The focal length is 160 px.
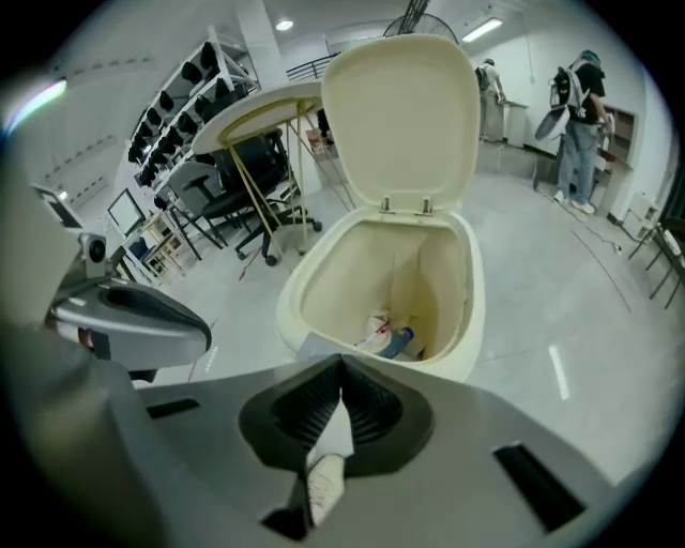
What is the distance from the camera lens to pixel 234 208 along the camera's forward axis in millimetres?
704

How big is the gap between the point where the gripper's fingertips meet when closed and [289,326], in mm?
70

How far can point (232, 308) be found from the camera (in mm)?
787

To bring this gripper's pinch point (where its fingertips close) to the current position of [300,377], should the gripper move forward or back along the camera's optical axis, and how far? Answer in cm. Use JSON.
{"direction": "back", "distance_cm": 2.5}

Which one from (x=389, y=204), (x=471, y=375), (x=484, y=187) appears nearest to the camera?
(x=389, y=204)

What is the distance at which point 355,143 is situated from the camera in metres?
0.198

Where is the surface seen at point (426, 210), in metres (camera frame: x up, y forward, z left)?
(0.103, 0.228, -0.126)

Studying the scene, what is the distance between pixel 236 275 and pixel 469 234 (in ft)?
4.054

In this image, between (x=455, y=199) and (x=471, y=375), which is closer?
(x=455, y=199)

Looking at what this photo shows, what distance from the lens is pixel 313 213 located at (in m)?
1.312

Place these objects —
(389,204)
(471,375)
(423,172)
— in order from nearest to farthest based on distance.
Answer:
(423,172) → (389,204) → (471,375)

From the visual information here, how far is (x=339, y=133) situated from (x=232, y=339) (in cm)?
87.2

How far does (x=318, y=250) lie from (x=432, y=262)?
21.2 centimetres

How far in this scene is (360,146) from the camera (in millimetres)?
198

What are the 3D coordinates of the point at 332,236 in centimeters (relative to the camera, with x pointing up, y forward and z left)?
(6.1, 24.3, 2.1)

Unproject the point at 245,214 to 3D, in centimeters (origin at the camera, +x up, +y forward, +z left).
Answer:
(73.8, 169.1, 120.7)

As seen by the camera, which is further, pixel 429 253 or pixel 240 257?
pixel 240 257

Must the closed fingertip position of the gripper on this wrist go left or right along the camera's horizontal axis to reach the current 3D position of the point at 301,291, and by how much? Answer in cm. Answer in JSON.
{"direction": "left", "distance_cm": 4.8}

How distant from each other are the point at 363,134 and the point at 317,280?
8.84 inches

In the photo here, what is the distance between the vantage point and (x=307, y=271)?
207 millimetres

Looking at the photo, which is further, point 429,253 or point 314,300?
point 429,253

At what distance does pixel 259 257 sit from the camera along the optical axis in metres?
1.055

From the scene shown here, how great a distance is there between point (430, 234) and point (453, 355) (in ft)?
0.675

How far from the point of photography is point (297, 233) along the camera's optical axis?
1.134 m

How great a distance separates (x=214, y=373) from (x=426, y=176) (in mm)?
992

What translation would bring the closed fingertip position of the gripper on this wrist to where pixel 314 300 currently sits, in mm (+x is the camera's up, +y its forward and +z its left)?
(16, 131, 41)

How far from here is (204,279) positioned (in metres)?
1.101
